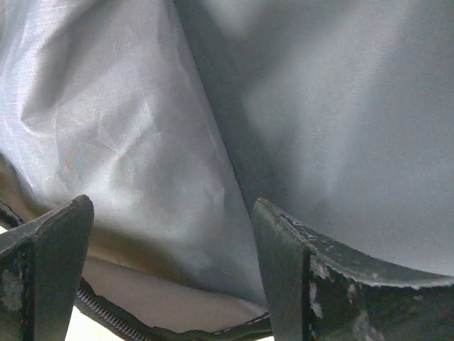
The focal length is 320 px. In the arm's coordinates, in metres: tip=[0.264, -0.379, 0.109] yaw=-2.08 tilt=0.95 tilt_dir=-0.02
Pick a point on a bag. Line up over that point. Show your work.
Bag: at (176, 99)
Where the gripper would land: (188, 197)
Offset right in the image ≈ -0.007 m
Offset up in the image ≈ 0.048 m
Image right, in the arm's axes = (cos(yaw), sin(yaw)) = (cos(-2.08), sin(-2.08)) = (-0.487, -0.873)
Image up, in the arm's axes = (-sin(yaw), cos(yaw)) = (0.873, -0.487)
Move = offset right × image right + offset up × image up = -0.007 × (-0.487, -0.873) + 0.048 × (0.873, -0.487) = (0.045, -0.017) m
New position = tip + move = (0.264, -0.379) + (0.045, -0.017) = (0.309, -0.396) m
Distance to move = √(0.045² + (-0.017)²) = 0.048 m
Already lined up (within 0.02 m)? 0.048 ≥ 0.02, so no
